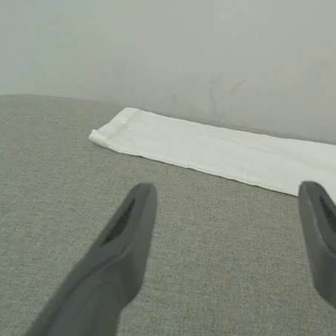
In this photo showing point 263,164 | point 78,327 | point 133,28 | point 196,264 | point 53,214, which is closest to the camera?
point 78,327

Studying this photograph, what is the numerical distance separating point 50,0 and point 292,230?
478mm

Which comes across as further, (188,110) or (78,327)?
(188,110)

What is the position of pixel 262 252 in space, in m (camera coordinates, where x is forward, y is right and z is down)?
(0.251, 0.066, 0.061)

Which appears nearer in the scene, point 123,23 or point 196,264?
point 196,264

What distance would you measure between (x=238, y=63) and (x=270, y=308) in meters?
0.402

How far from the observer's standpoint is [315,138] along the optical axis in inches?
22.40

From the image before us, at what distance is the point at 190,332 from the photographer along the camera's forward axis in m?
0.207

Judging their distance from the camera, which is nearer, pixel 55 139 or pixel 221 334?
pixel 221 334

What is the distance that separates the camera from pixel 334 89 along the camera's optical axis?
0.516m

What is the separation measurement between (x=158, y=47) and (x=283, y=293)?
0.426 metres

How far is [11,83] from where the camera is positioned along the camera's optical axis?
645 millimetres

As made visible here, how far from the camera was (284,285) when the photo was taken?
229mm

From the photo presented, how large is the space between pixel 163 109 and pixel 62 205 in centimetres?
34.5

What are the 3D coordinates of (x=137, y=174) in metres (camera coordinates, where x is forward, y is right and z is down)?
(0.325, -0.026, 0.006)

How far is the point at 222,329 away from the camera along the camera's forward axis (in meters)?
0.207

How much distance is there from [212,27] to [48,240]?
38.1 cm

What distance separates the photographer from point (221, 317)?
21.3 cm

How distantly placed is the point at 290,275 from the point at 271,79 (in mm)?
372

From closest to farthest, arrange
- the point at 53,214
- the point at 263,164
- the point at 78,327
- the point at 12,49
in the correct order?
1. the point at 78,327
2. the point at 53,214
3. the point at 263,164
4. the point at 12,49

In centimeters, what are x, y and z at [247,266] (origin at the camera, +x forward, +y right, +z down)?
(24.2, 5.4, 6.7)

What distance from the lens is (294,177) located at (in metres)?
0.324

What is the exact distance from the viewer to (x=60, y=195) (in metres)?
0.304
